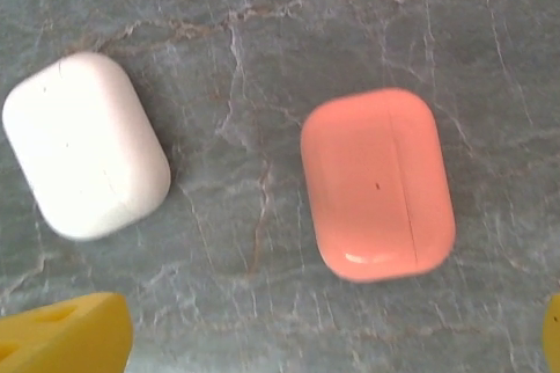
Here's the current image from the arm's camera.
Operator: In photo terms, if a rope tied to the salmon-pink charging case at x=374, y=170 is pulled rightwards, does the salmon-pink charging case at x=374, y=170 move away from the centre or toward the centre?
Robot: away from the centre
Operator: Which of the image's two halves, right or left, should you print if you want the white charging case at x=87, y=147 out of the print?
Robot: right
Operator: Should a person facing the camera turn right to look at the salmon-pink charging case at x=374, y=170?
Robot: no
